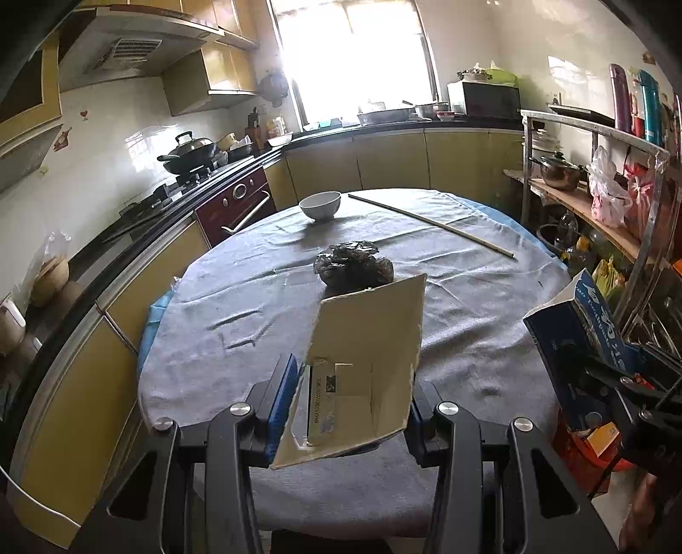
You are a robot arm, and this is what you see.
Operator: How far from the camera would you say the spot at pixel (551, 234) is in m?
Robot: About 0.857 metres
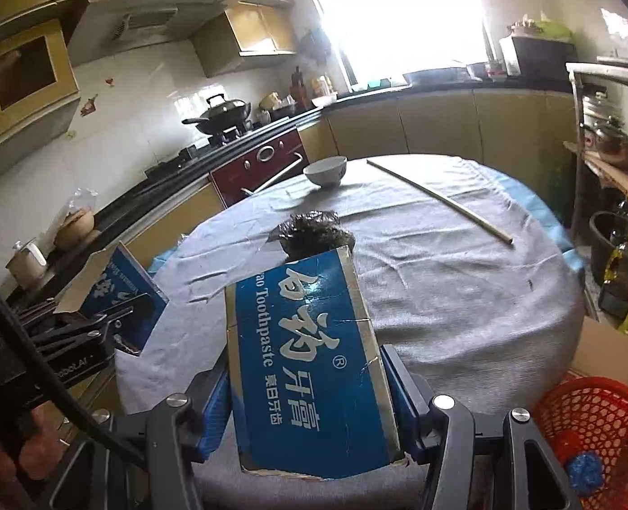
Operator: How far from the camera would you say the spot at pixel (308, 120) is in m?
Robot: About 1.331 metres
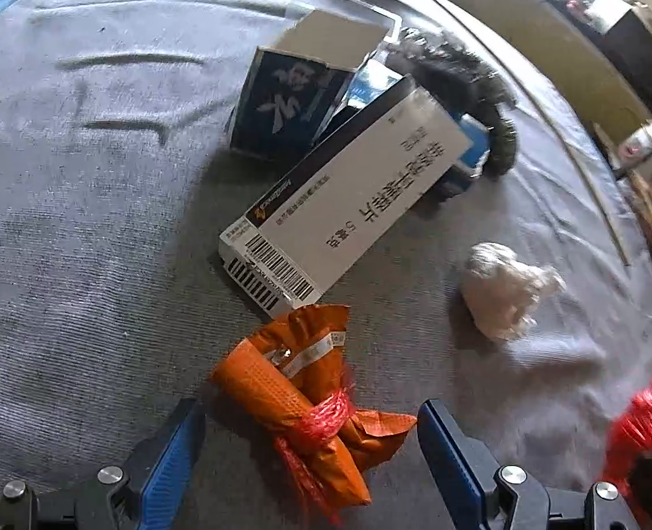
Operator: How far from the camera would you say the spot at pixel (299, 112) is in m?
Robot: About 0.139 metres
